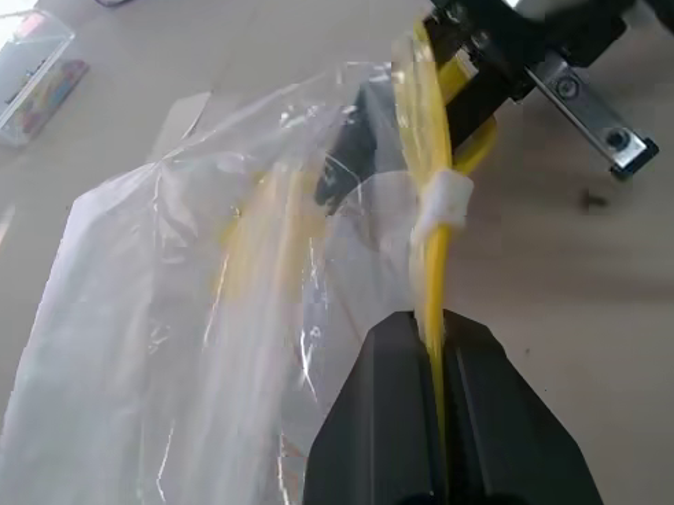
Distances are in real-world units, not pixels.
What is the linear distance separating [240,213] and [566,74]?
12.1 cm

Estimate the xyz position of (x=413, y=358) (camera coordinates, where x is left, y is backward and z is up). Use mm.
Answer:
(-11, -74, -15)

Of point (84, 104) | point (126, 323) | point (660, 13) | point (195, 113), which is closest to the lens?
point (660, 13)

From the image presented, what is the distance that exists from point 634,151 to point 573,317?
4.6 centimetres

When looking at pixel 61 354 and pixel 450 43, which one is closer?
pixel 450 43

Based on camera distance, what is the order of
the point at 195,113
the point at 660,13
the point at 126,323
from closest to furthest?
the point at 660,13 < the point at 126,323 < the point at 195,113

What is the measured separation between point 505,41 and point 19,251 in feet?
1.027

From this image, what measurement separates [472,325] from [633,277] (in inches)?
3.28

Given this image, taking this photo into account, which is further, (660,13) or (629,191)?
(629,191)

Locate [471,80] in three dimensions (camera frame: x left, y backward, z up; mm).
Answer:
(-38, -151, 48)

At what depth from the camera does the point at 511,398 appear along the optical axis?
2.64 inches

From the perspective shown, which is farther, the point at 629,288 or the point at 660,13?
the point at 629,288

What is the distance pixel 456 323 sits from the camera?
0.081 metres

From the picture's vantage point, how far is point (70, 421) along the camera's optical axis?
0.691 ft

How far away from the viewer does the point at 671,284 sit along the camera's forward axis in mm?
132

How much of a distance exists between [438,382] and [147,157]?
0.907 feet

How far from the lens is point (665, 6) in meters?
0.106

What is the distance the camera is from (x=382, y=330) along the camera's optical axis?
0.267 feet

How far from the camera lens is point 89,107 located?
1.332 feet

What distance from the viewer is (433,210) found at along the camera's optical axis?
0.090 metres

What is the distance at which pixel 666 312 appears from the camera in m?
0.129

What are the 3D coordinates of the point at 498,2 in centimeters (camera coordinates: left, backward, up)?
(-4.2, -13.9, 6.5)
